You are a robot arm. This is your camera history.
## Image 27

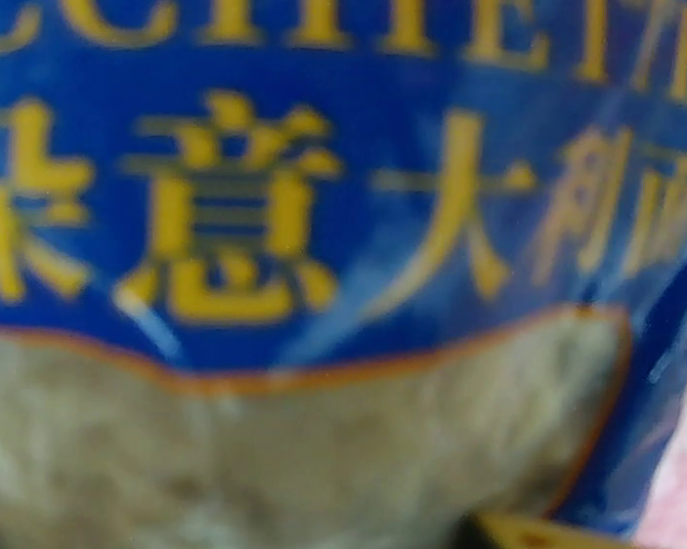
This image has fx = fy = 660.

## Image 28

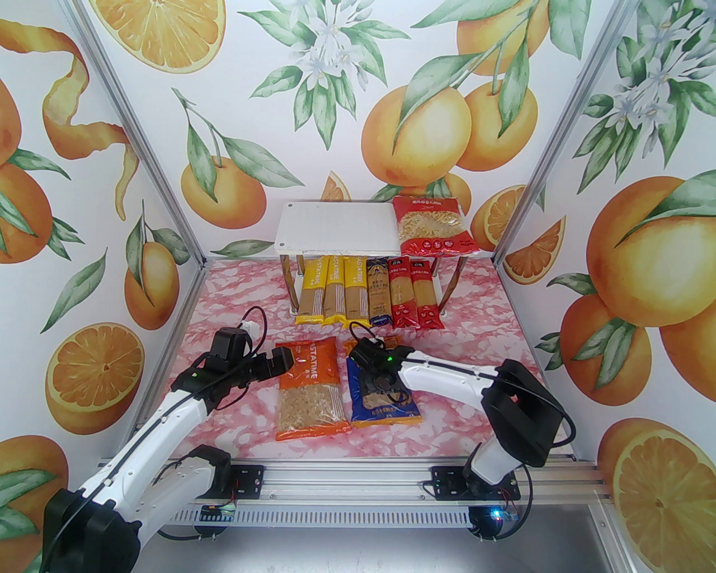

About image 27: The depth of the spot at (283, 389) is 3 inches.
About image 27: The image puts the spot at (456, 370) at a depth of 3 inches.
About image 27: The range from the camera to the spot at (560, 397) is 4 inches.
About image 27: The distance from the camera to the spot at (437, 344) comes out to 3 inches.
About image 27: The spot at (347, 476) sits 3 inches from the camera.
